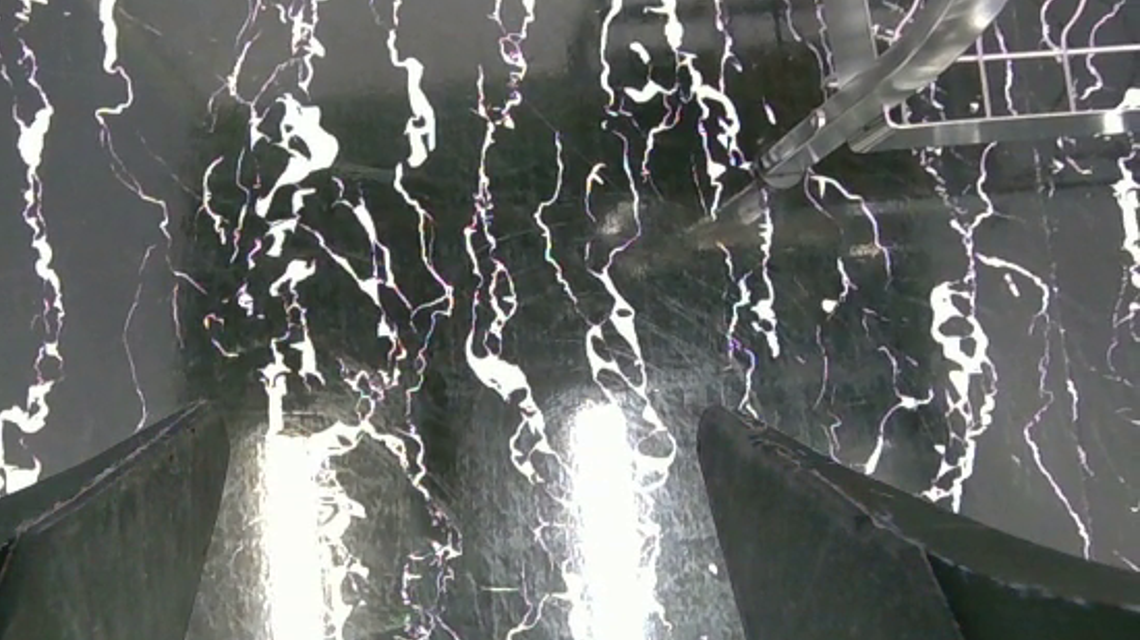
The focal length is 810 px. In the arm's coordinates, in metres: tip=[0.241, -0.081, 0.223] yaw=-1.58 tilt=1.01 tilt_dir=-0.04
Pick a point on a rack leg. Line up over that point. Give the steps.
Rack leg: at (933, 25)
Where the gripper would land: (450, 434)
Error right in the image ≈ 0.144 m
Error up in the image ≈ 0.123 m
Image right, in the arm's axes = (cos(yaw), sin(yaw)) = (cos(-1.58), sin(-1.58)) = (-0.009, -1.000)
Image up, in the arm's axes = (-sin(yaw), cos(yaw)) = (1.000, -0.009)
Move = error right × image right + error up × image up = 0.144 × (-0.009, -1.000) + 0.123 × (1.000, -0.009) = (0.122, -0.145) m
Target = tip + move = (0.241, -0.081) + (0.122, -0.145) = (0.363, -0.226) m
Length of the move = √(0.122² + (-0.145)²) = 0.189 m
Lined up before moving (within 0.02 m)? 0.189 ≥ 0.02, so no
